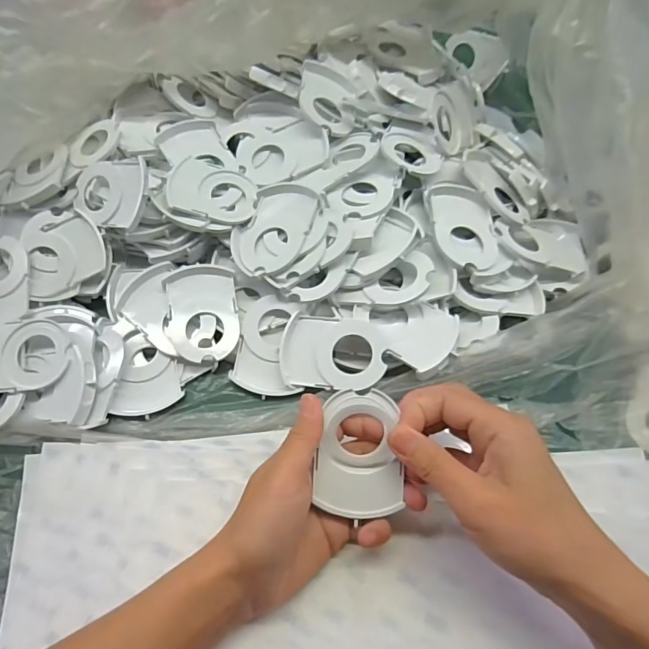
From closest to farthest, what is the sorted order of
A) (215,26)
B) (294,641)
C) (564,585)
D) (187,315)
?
(564,585) → (294,641) → (187,315) → (215,26)

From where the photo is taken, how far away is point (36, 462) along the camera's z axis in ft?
0.964

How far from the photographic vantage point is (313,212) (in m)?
0.362

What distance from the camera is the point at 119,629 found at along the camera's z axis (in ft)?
0.703

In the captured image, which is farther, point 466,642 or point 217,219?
point 217,219

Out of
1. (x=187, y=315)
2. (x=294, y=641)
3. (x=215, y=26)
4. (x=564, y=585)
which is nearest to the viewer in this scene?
(x=564, y=585)

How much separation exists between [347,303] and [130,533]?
22.5 cm

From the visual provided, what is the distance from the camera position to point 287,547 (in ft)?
0.775

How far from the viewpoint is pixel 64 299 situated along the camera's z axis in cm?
35.6

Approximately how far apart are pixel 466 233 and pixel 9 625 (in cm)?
42.3

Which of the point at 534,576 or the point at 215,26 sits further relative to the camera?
the point at 215,26

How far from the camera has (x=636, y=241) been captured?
361 millimetres

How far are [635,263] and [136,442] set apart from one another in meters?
0.390

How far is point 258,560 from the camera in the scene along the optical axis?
0.749 feet

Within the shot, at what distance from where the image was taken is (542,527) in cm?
21.7

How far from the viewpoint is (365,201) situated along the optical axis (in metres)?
0.378

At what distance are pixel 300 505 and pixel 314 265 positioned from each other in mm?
180

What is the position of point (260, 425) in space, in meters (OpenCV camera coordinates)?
(-0.048, 0.074, 0.324)

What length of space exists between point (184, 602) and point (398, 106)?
0.438 metres

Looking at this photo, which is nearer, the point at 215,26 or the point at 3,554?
the point at 3,554

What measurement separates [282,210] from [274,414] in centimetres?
16.5

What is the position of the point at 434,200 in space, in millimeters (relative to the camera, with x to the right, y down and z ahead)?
(87, -101, 386)

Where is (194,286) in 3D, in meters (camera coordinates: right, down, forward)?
(-0.106, -0.031, 0.358)
